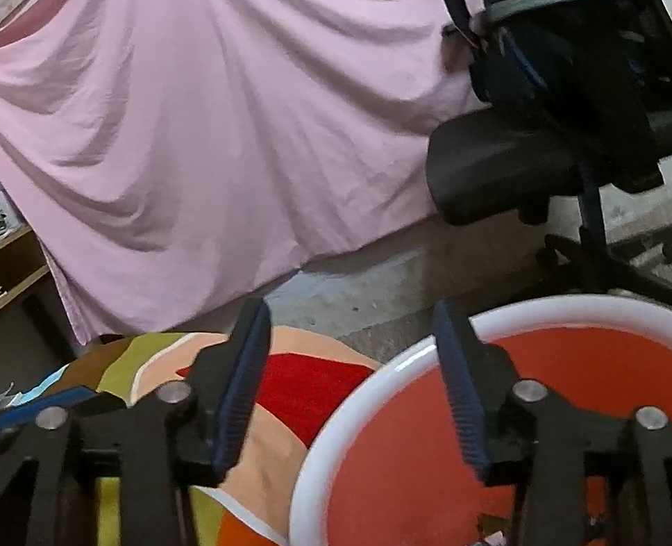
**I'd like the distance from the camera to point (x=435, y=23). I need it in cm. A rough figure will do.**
87 centimeters.

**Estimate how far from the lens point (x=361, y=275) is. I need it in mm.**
1211 millimeters.

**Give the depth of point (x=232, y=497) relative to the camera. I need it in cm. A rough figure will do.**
22 centimeters.

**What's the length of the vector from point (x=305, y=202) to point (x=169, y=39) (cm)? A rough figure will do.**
57 centimeters.

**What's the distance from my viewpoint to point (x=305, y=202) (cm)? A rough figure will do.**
109 centimeters.

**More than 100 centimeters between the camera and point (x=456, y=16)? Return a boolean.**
False

